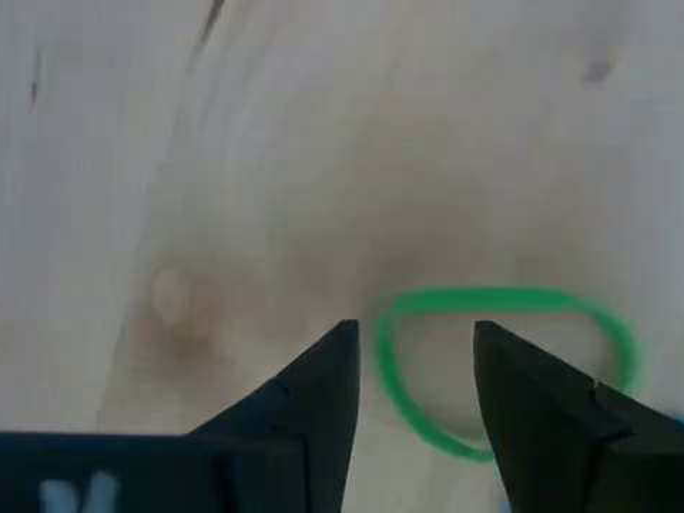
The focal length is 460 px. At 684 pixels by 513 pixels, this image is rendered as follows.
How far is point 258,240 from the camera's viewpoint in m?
0.120

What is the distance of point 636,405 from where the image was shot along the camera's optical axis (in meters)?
0.064

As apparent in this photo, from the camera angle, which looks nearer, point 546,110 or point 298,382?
point 298,382

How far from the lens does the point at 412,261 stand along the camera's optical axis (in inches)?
4.69

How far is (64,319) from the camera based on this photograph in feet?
0.416

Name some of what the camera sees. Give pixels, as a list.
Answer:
- green rubber band (493, 299)

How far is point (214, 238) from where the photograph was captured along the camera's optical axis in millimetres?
121

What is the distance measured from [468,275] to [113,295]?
0.309 ft

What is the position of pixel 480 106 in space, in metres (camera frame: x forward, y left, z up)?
(0.111, -0.034, 0.037)

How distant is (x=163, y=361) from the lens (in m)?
0.128

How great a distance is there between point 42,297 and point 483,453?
5.08 inches

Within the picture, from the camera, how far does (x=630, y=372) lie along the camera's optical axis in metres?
0.122

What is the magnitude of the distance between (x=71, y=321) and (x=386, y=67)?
0.348ft

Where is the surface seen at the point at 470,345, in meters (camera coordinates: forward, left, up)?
(0.123, -0.035, -0.024)

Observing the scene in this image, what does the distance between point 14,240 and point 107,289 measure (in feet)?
0.088

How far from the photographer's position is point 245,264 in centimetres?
12.1
